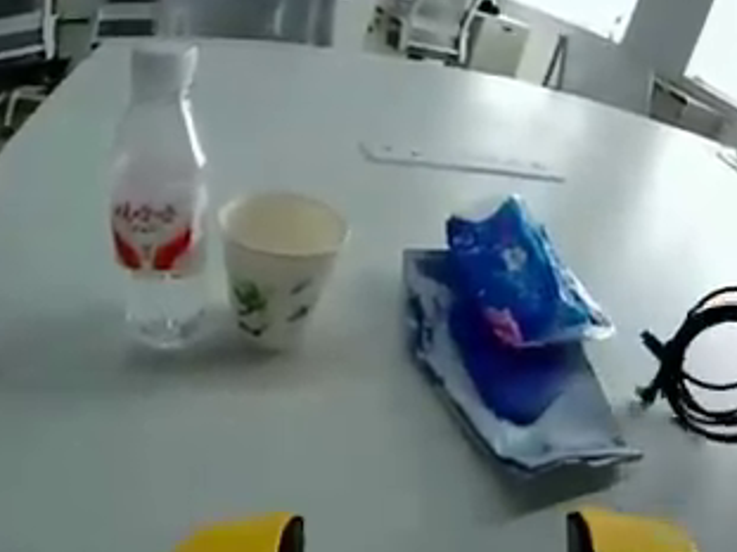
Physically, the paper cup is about ten centimetres in length.
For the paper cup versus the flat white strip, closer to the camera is the paper cup.
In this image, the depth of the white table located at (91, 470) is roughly twenty centimetres.
